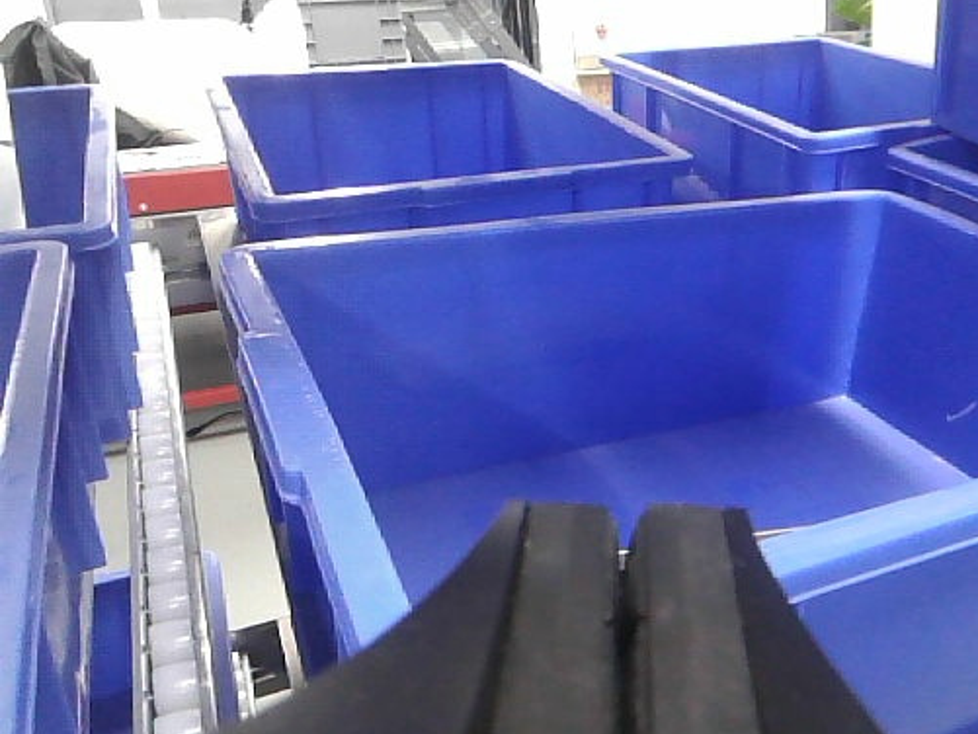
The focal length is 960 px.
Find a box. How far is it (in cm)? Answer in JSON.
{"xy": [432, 133], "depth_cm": 109.7}
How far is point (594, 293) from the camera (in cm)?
64.1
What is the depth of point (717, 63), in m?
1.241
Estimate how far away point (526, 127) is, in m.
1.114
